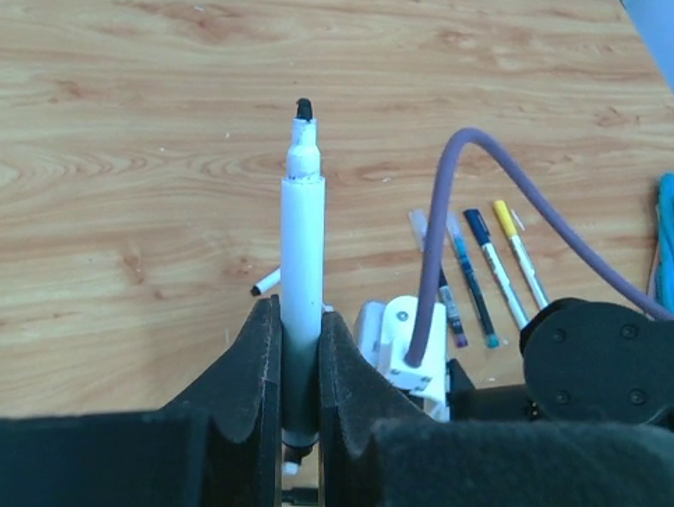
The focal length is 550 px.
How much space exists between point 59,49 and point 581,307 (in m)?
0.489

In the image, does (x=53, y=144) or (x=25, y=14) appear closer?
(x=53, y=144)

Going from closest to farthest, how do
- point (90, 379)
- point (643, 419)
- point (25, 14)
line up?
point (643, 419), point (90, 379), point (25, 14)

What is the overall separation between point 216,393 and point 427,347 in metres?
0.194

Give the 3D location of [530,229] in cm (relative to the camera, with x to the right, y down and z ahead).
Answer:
(21.0, -2.6, 60.3)

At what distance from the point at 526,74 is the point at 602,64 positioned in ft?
0.502

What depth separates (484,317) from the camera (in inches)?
20.65

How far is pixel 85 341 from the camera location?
0.396 m

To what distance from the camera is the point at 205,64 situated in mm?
541

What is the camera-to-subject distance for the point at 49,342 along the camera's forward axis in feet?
1.268

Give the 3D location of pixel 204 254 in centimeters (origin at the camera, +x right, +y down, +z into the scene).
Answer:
(-11.3, 0.1, 45.7)

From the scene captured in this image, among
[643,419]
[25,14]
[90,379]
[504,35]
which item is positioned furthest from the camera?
[504,35]

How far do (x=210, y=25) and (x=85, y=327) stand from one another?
0.342 metres

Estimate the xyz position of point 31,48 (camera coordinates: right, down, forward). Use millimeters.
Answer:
(-280, -188, 479)

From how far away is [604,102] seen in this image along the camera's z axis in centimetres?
75.0

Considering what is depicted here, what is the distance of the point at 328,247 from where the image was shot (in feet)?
1.652

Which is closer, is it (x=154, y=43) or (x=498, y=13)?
(x=154, y=43)

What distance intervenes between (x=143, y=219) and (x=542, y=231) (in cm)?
41.8

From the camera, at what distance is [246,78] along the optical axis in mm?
551

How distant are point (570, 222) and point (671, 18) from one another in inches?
19.10

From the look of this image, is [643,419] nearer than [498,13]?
Yes

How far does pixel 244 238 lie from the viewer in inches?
18.79

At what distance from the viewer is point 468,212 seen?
572 millimetres
